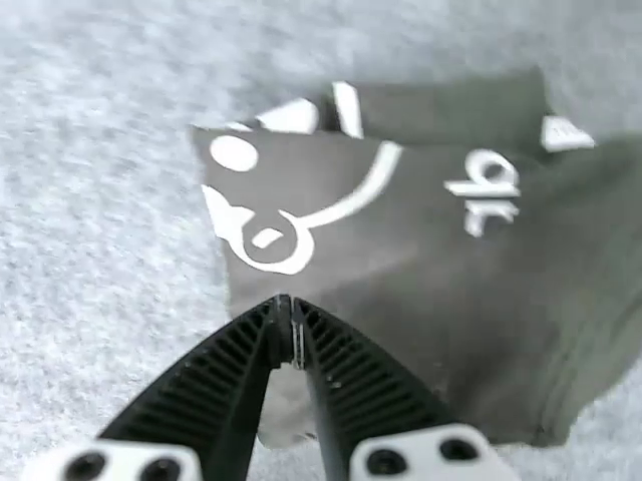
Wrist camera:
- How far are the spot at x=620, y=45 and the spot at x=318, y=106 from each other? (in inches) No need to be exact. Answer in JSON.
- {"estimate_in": 4}
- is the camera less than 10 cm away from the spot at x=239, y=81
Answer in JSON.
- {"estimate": false}
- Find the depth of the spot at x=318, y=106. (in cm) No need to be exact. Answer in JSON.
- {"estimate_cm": 17}
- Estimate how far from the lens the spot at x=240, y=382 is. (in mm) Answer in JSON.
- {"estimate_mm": 95}
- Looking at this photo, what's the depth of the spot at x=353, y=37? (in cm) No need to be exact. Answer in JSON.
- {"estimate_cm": 16}
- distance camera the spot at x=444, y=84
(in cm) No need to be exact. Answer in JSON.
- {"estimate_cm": 17}
